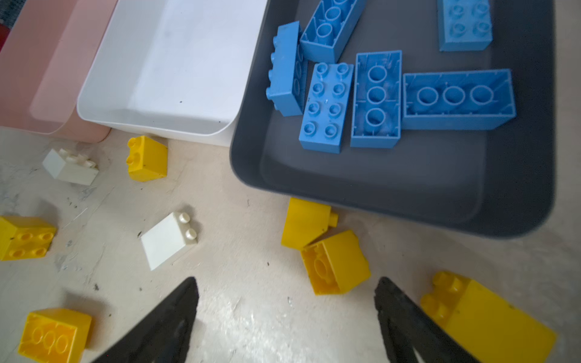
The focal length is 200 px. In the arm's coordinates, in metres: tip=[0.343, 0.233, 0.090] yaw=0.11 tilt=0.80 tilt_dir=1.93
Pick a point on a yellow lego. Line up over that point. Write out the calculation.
Yellow lego: pixel (336, 263)
Going straight down, the gripper lands at: (307, 276)
Offset right in the picture ≈ 0.022 m
Offset up in the picture ≈ 0.012 m
Picture right, in the arm's axes = (cos(yaw), sin(yaw)) = (cos(0.11), sin(0.11)) = (0.994, 0.110)
Picture up, in the arm's axes = (-sin(yaw), cos(yaw)) = (-0.110, 0.994)
Move = offset right × picture right + offset up × picture up = 0.022 × (0.994, 0.110) + 0.012 × (-0.110, 0.994) = (0.021, 0.014) m
New position = tip + move = (0.343, 0.233) + (0.021, 0.014) = (0.364, 0.247) m
Distance to move = √(0.021² + 0.014²) = 0.025 m
Lined up already (within 0.02 m)? 0.025 ≥ 0.02, so no
